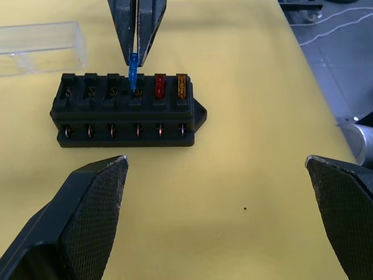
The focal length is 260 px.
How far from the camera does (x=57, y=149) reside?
0.192m

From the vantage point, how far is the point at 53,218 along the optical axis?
60 millimetres

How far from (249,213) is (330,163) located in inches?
3.26

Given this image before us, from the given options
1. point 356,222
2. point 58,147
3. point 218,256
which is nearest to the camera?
point 356,222

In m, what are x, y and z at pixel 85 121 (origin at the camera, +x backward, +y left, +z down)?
(-0.172, 0.066, -0.012)

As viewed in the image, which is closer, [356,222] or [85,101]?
[356,222]

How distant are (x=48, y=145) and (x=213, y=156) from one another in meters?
0.121

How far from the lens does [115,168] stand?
0.294 feet

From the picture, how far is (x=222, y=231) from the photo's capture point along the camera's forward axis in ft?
0.503

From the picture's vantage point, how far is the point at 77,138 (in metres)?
0.180

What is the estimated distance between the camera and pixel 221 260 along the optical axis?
0.474 ft

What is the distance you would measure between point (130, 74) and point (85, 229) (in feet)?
0.353

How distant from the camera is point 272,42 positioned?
0.260 m

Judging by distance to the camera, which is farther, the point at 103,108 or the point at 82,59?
the point at 82,59

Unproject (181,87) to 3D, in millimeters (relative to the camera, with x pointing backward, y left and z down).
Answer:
(-176, 4, -35)

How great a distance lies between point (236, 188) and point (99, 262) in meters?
0.112

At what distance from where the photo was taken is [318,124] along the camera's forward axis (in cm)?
20.1

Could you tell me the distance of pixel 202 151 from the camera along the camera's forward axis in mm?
188

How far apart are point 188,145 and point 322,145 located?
9.7 cm

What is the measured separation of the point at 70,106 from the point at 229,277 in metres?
0.140

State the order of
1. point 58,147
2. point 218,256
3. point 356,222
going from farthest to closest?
point 58,147
point 218,256
point 356,222

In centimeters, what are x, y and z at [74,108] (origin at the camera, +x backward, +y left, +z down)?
(-16.9, 7.1, -2.0)
